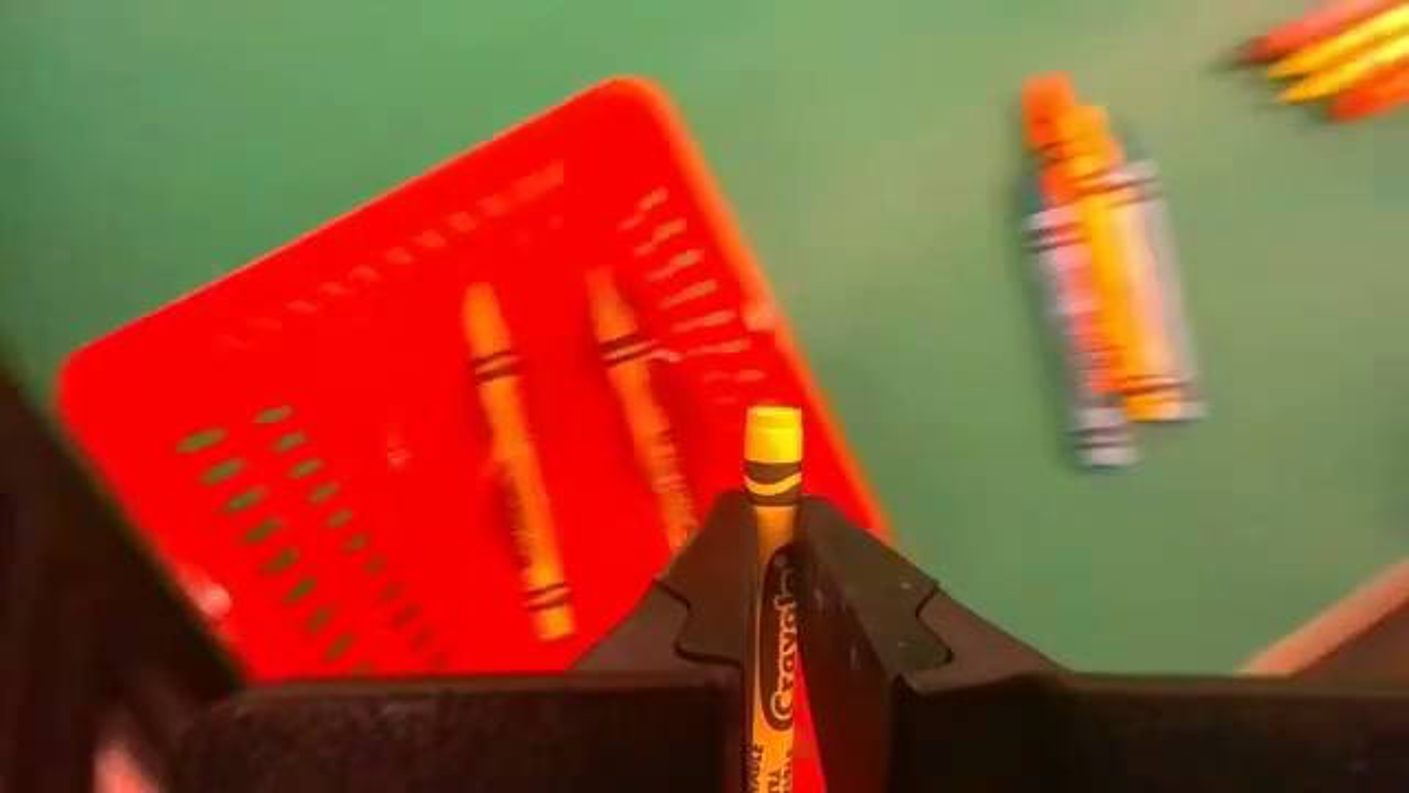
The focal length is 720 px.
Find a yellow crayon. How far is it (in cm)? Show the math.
Position in the image: (487, 331)
Edge pixels: (478, 286), (557, 638)
Apparent size = sqrt((557 - 478)^2 + (638 - 286)^2) = 361 px
True size: about 9.4 cm
Distance = focal length * true size / apparent size = 720 * 9.4 / 361 = 18.7 cm
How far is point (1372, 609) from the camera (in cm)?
24.5
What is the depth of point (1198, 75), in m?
0.207
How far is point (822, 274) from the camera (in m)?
0.195
